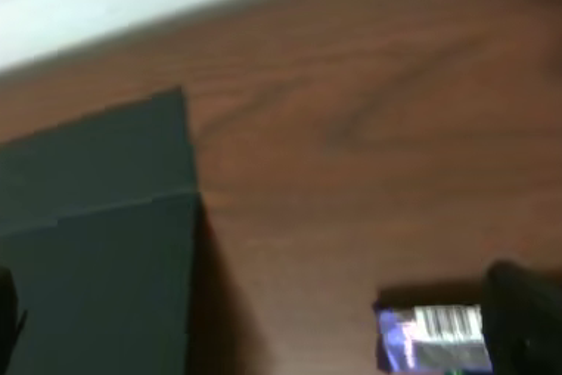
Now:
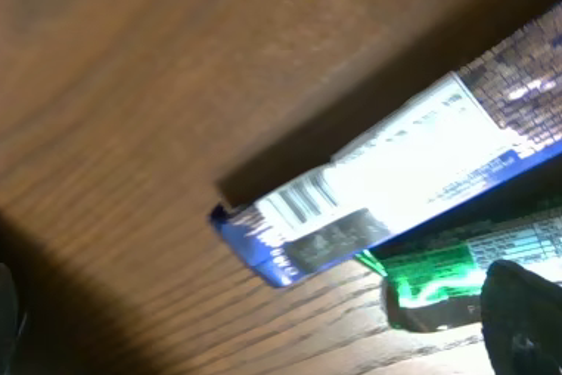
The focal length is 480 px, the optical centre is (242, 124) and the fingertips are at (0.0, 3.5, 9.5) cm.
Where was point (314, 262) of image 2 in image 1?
[428, 362]
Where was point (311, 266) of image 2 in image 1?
[424, 364]
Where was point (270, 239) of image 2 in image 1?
[409, 334]
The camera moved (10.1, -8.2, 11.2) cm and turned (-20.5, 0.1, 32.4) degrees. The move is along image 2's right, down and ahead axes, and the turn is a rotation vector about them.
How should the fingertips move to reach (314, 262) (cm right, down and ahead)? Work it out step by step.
Same point in image 1: (428, 362)
Lens distortion: small
With the camera's turn undone = (428, 362) rotated by (20.5, -0.1, -32.4) degrees = (462, 58)
Shift in y = 58 − 262 = -204 px
Pixels from centre = 58 − 124 = -66 px
Depth = (focal length × move down − pixels from centre × move ahead) / shift = (480 × (-8.2) − (-66) × 11.2) / (-204) = (-3936 − (-739.2)) / (-204) = -3196.8 / (-204) = 15.7 cm
Right of the camera = (x − centre x) × depth / focal length = (314 − 242) × 15.7 / 480 = 2.4 cm
Down from the camera = (y − centre y) × depth / focal length = (262 − 124) × 15.7 / 480 = 4.5 cm
Offset = (right, down, depth) − fingertips = (2.4, 4.5, 15.7) − (0.0, 3.5, 9.5) = (2.4, 1.0, 6.2) cm
Between the fingers? no
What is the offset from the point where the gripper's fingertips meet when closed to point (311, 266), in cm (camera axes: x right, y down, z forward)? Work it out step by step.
Same point in image 1: (424, 364)
Lens distortion: small
With the camera's turn undone = (424, 364) rotated by (20.5, -0.1, -32.4) degrees = (459, 62)
Shift in y = 62 − 266 = -204 px
Pixels from centre = 62 − 124 = -62 px
Depth = (focal length × move down − pixels from centre × move ahead) / shift = (480 × (-8.2) − (-62) × 11.2) / (-204) = (-3936 − (-694.4)) / (-204) = -3241.6 / (-204) = 15.9 cm
Right of the camera = (x − centre x) × depth / focal length = (311 − 242) × 15.9 / 480 = 2.3 cm
Down from the camera = (y − centre y) × depth / focal length = (266 − 124) × 15.9 / 480 = 4.7 cm
Offset = (right, down, depth) − fingertips = (2.3, 4.7, 15.9) − (0.0, 3.5, 9.5) = (2.3, 1.2, 6.4) cm
Between the fingers? no
